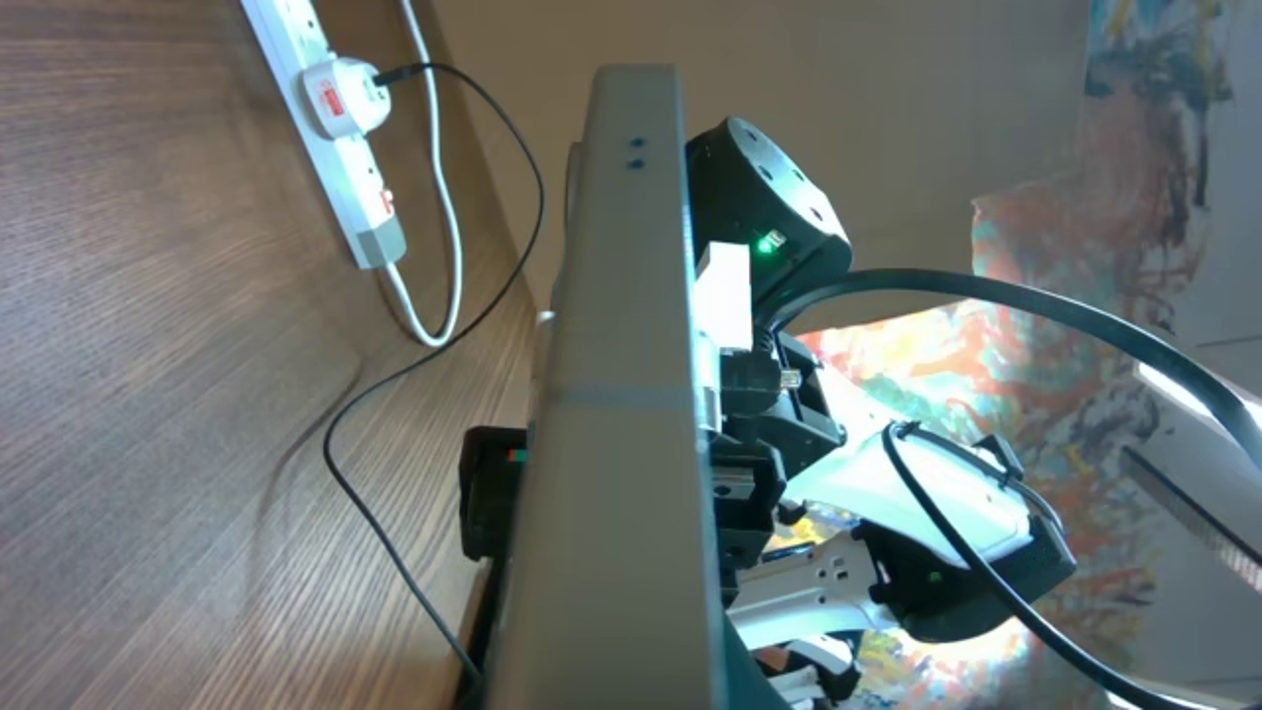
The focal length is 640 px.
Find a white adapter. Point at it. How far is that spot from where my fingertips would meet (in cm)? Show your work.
Where the fingertips would meet: pixel (625, 583), depth ≈ 9.5 cm
White adapter: pixel (340, 109), depth ≈ 43.5 cm
Forward = object depth - fingertip depth = 43.5 - 9.5 = 34.0 cm
Right of the fingertips ≈ -19.9 cm
Down from the fingertips ≈ -20.3 cm
Straight-line distance = sqrt(forward^2 + right^2 + down^2) = sqrt(34.0^2 + (-19.9)^2 + (-20.3)^2) = 44.3 cm
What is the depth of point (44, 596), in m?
0.238
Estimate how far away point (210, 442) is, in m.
0.327
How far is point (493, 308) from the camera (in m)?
0.782
